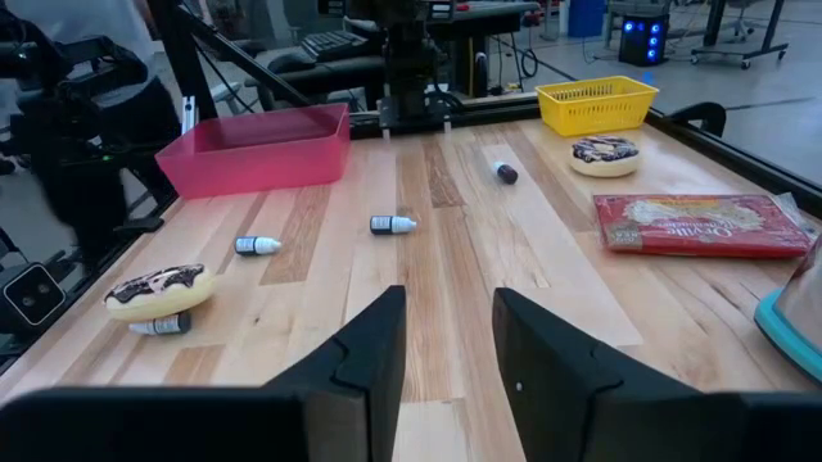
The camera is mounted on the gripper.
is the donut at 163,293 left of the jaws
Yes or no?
yes

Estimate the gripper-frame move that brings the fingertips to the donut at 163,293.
8.1 in left, 4.1 in down, 7.6 in forward

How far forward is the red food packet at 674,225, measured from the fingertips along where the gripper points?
10.6 in

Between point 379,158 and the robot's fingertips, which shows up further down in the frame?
the robot's fingertips

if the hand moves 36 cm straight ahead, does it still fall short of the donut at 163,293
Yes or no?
no

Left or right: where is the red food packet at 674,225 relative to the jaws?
right

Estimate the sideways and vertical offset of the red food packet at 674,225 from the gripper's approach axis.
9.1 in right, 2.9 in down

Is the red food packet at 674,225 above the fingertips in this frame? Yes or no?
yes

